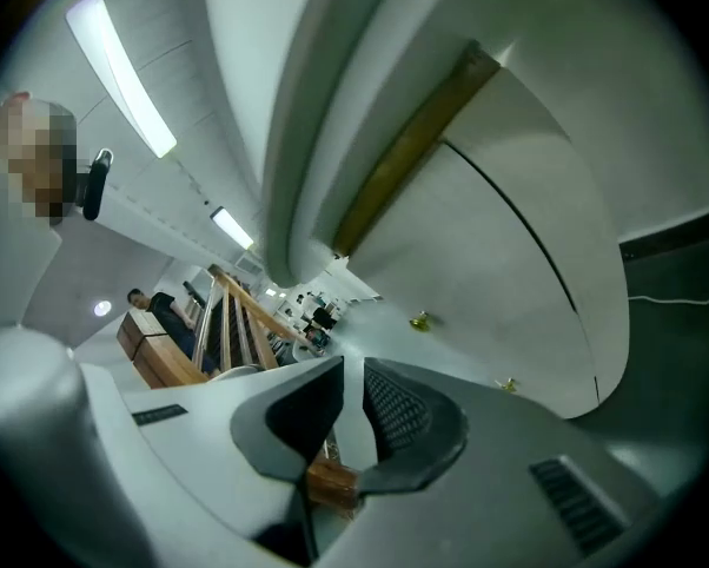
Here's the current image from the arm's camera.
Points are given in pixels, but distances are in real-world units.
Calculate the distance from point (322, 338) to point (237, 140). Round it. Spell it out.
three hundred seventy-five centimetres

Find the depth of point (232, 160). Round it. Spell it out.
one hundred sixty-four centimetres

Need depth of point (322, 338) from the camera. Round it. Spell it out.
three hundred eighty-nine centimetres

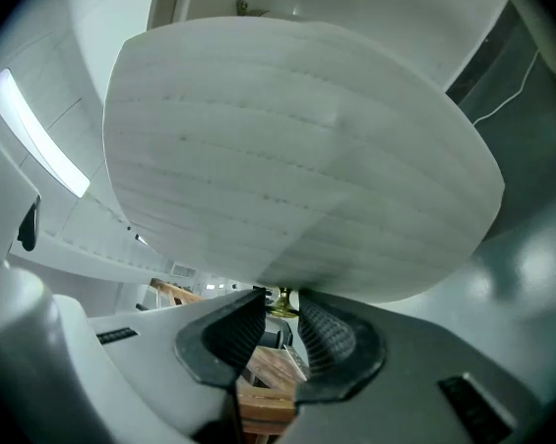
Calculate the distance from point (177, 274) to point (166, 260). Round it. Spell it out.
forty-nine centimetres

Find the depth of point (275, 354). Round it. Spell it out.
one hundred twenty-two centimetres

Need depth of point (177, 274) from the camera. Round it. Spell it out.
three hundred thirteen centimetres

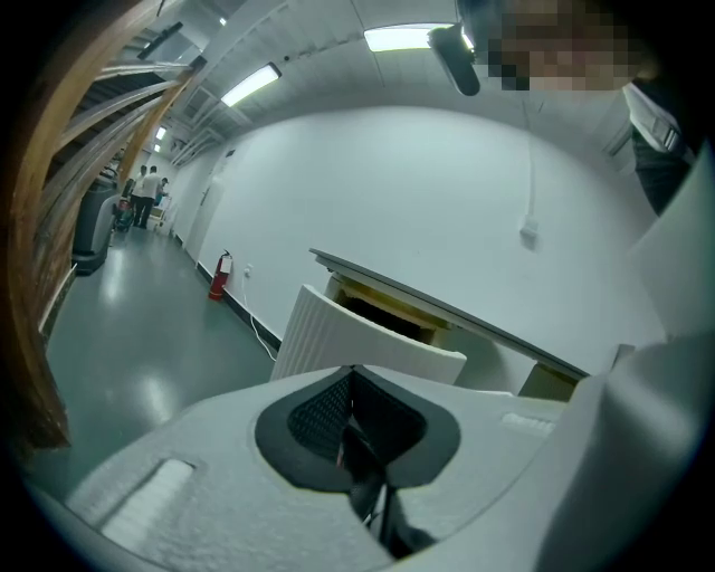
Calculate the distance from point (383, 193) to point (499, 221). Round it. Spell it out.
sixty-nine centimetres

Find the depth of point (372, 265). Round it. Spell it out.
ninety-four centimetres

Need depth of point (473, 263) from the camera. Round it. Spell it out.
seventy-five centimetres

